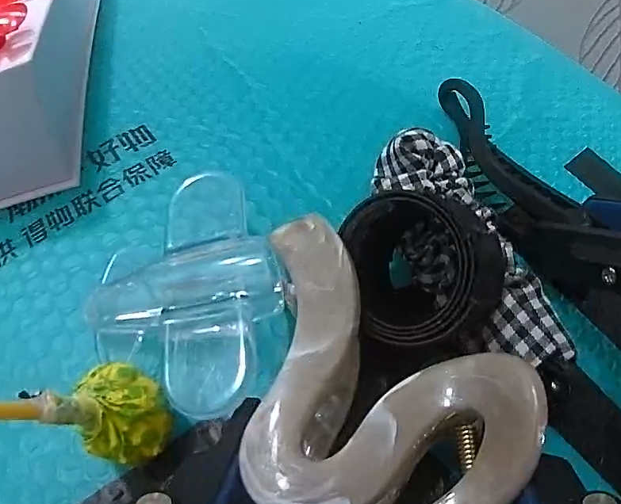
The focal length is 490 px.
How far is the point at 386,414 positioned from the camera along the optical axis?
9.3 centimetres

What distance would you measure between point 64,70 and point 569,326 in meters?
0.218

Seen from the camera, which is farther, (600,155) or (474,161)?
(600,155)

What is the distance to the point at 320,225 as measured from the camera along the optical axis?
0.126 meters

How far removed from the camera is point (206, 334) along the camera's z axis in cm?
12.2

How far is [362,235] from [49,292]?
0.342 feet

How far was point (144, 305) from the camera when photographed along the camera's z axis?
0.131 meters

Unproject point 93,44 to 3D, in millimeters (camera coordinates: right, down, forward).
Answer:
(-125, -117, 239)

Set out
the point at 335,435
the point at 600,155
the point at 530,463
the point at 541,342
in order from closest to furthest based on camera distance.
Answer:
the point at 530,463
the point at 335,435
the point at 541,342
the point at 600,155

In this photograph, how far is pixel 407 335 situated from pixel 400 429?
0.036 metres

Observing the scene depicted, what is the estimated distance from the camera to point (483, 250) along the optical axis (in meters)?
0.124

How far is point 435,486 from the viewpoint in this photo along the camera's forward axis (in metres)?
0.116

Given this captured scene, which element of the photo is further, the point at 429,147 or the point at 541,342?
the point at 429,147

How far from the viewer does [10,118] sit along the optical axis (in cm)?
14.2

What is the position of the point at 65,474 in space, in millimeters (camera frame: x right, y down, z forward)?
(-70, 59, 112)

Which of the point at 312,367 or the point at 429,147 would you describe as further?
the point at 429,147

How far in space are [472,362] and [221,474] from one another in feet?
0.180

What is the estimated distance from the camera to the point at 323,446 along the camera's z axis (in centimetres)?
9.6

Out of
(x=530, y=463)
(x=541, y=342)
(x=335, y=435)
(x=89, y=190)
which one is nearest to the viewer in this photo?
(x=530, y=463)

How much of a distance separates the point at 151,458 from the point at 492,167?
15.0cm

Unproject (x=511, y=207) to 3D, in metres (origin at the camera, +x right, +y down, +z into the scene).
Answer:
(0.074, -0.017, 0.169)

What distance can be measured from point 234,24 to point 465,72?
12.9 cm

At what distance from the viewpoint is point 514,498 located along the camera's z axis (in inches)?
3.04
